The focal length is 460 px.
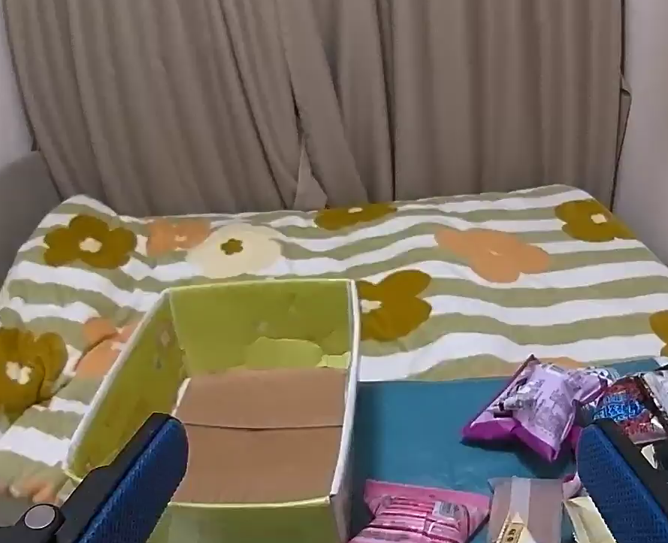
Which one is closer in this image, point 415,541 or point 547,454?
point 415,541

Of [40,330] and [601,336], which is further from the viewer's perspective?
[40,330]

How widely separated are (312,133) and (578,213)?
898 mm

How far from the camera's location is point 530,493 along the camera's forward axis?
367mm

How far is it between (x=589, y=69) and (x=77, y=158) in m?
1.86

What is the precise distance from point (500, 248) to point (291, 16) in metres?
0.96

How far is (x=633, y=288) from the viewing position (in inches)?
38.28

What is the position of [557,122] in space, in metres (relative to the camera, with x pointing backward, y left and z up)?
(-1.468, -0.790, 0.552)

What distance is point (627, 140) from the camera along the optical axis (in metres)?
1.37

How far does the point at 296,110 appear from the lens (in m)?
1.47

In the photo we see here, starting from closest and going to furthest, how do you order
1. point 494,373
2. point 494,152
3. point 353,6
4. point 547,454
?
point 547,454 < point 494,373 < point 353,6 < point 494,152

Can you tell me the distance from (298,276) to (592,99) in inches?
46.51

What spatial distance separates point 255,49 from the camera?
135.2 cm

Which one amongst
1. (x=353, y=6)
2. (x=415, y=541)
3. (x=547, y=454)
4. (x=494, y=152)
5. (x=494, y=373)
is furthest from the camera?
(x=494, y=152)

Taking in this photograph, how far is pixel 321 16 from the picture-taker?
134.4 cm

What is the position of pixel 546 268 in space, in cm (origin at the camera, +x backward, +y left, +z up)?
(-109.4, -54.1, 1.1)

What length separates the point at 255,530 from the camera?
0.33 meters

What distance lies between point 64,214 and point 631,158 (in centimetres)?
195.9

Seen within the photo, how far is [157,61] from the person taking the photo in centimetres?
138.7

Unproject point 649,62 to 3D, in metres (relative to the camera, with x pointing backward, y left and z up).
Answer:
(-1.128, -0.995, 0.701)

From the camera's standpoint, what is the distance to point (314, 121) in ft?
4.78

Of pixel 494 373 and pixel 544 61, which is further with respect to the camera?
pixel 544 61

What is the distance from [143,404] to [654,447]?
1.844 feet
